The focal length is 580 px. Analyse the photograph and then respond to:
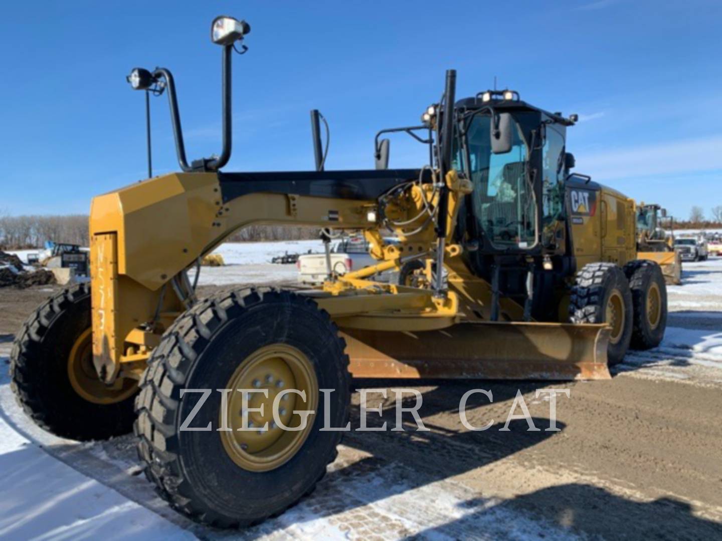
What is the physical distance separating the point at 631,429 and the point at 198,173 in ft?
12.3

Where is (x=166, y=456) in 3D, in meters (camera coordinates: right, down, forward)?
(-0.91, 0.87, 2.72)

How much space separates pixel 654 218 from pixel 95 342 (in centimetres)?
2472

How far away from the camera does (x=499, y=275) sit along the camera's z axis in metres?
6.89

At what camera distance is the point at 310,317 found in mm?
3361

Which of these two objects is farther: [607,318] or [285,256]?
[285,256]

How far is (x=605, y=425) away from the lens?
4637mm

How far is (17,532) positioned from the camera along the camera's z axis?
2.93 meters

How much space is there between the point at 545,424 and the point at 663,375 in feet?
8.04

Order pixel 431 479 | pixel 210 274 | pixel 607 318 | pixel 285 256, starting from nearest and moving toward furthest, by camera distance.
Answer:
pixel 431 479
pixel 607 318
pixel 210 274
pixel 285 256

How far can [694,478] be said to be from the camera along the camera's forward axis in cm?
365

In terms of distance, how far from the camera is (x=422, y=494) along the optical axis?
3400 millimetres

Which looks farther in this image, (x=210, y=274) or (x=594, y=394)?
(x=210, y=274)

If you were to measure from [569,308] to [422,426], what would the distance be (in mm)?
2858

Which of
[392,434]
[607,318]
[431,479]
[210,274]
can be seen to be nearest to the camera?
[431,479]

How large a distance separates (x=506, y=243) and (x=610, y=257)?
9.67 feet

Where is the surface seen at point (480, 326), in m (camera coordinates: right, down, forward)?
(1.19, 0.56, 5.80)

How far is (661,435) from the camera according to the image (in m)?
4.42

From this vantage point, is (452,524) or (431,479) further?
(431,479)

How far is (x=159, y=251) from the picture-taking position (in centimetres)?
344

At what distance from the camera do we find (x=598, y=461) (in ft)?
12.8

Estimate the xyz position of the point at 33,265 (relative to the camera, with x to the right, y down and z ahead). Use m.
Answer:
(-17.98, -0.29, 32.09)

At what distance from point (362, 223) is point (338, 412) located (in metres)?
2.06
